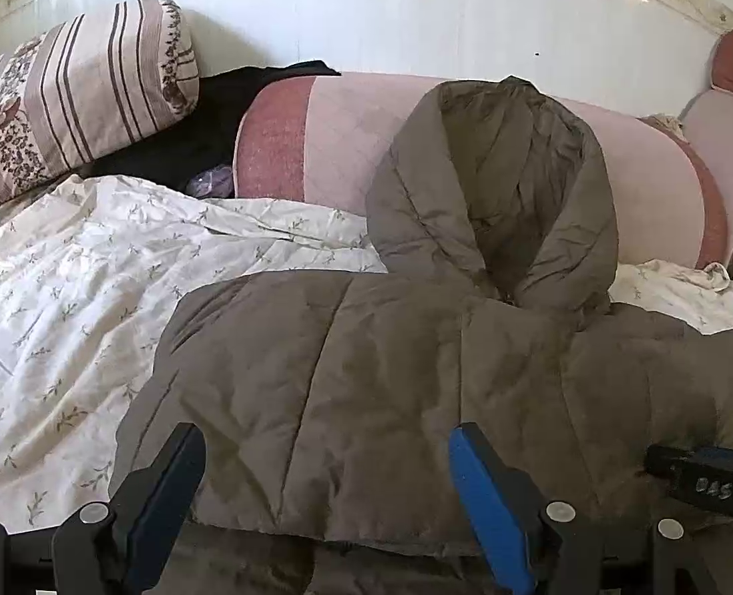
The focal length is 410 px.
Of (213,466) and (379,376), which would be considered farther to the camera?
(379,376)

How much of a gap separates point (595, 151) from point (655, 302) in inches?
8.19

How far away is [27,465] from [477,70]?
843mm

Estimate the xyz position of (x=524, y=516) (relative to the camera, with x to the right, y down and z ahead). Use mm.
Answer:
(34, 45, 73)

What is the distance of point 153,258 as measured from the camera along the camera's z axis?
408 mm

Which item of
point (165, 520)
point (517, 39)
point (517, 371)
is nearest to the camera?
point (165, 520)

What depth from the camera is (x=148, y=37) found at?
0.401m

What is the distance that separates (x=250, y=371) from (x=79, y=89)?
47.5cm

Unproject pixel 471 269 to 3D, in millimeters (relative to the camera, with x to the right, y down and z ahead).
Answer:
(92, -25, 352)

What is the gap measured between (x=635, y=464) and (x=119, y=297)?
0.432m

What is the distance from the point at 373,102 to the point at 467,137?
0.144m

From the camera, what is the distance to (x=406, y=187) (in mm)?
362

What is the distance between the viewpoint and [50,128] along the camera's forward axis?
38.9 centimetres

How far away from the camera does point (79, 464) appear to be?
198 mm

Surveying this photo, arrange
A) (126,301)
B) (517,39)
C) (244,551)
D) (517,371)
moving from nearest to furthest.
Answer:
1. (244,551)
2. (517,371)
3. (126,301)
4. (517,39)

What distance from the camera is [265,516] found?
149 mm

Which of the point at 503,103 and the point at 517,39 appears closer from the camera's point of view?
the point at 503,103

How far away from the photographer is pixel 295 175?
1.591 ft

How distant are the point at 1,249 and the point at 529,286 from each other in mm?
636

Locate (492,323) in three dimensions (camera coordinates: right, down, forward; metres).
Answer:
(0.076, 0.015, 0.240)

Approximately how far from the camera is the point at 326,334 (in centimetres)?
22.1

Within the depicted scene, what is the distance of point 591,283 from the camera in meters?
0.338

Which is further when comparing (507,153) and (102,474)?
(507,153)
